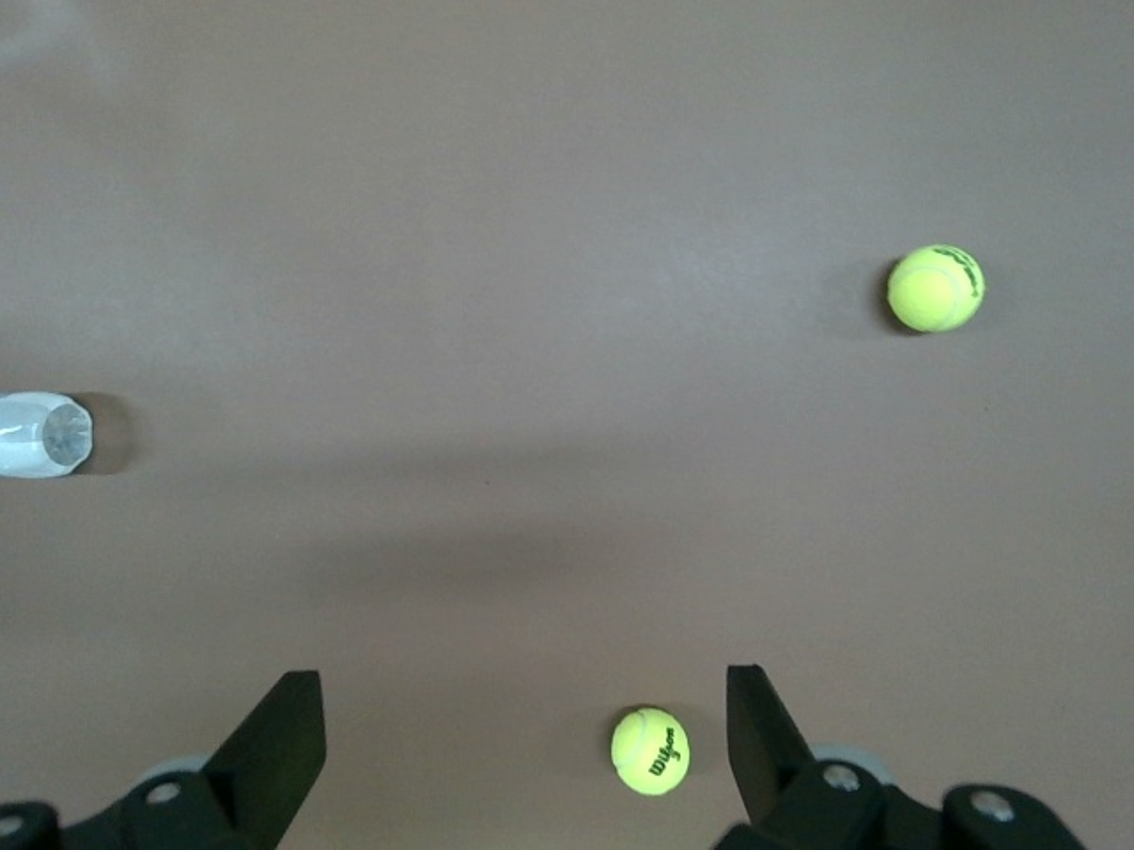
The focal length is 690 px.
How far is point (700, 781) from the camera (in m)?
0.634
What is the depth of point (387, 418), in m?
0.612
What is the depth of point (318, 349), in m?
0.609
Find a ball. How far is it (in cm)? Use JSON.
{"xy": [934, 293], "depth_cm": 51.4}
